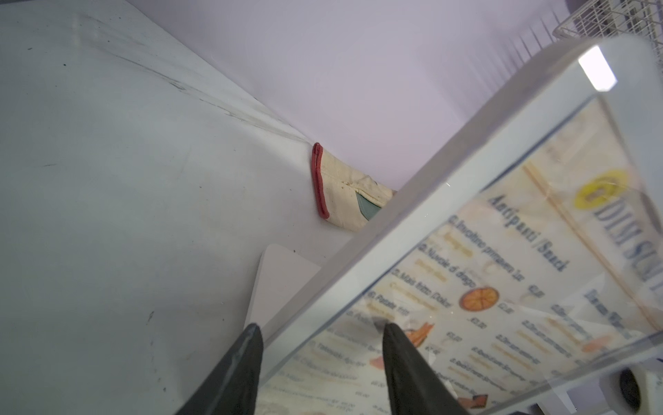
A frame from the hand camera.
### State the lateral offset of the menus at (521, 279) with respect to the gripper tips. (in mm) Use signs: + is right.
72

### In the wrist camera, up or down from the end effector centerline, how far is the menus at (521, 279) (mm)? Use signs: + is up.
26

